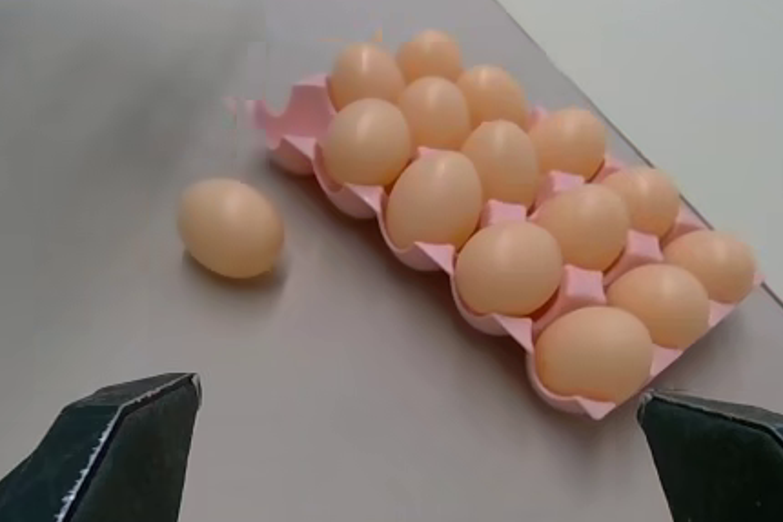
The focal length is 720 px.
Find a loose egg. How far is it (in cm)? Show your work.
Location: (232, 226)
Endpoints: (179, 230), (283, 230)
Size in pixels = 283 - 179 = 104 px
Physical size ≈ 4.2 cm
Depth = focal length × physical size / size in pixels = 720 × 4.2 / 104 = 29.1 cm
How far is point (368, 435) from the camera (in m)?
0.270
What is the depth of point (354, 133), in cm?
31.3
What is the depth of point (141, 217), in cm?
32.7
